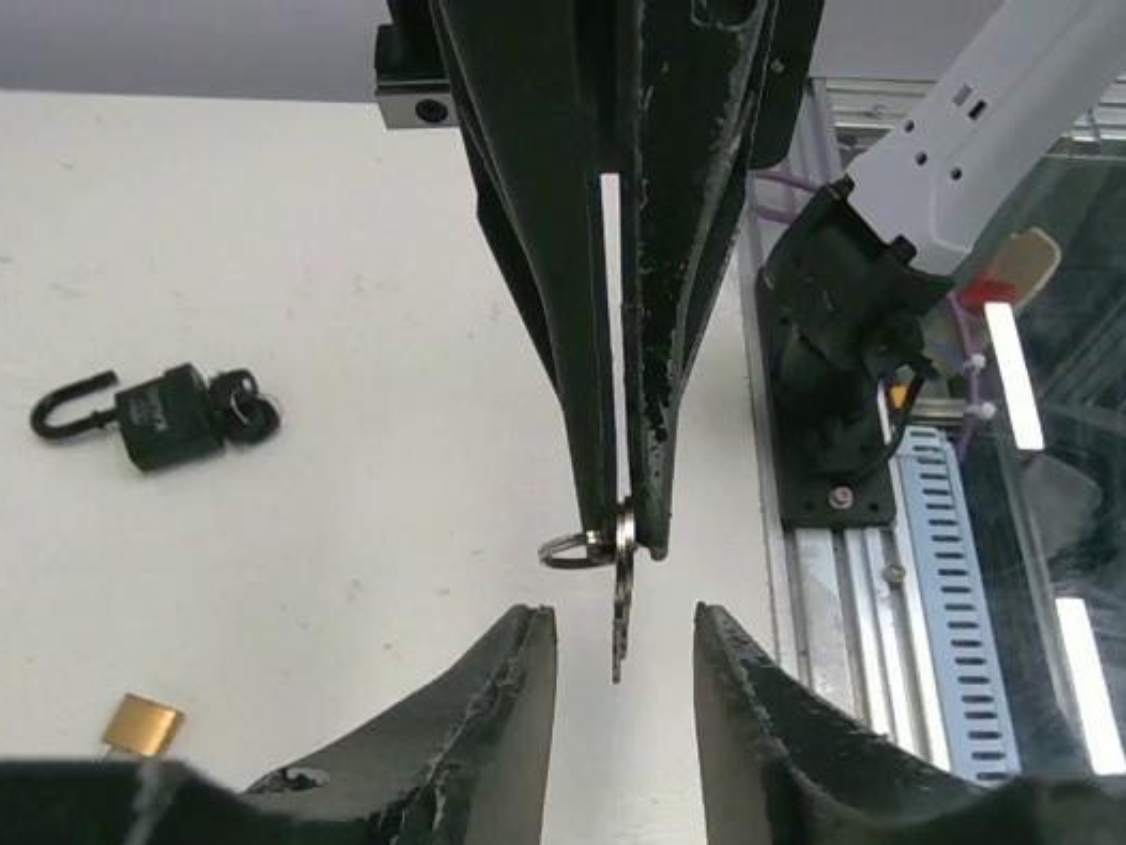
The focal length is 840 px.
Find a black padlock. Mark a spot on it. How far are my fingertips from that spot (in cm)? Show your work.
Where the fingertips would meet: at (622, 623), depth ≈ 14.9 cm
Black padlock: at (176, 418), depth ≈ 48.2 cm
Ahead = object depth - fingertip depth = 48.2 - 14.9 = 33.3 cm
Right of the fingertips ≈ -25.7 cm
Down from the fingertips ≈ -7.8 cm
Straight-line distance = √(ahead² + right² + down²) = √(33.3² + (-25.7)² + (-7.8)²) = 42.8 cm
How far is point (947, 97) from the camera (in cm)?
38.1
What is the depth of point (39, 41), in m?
0.636
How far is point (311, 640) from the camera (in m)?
0.456
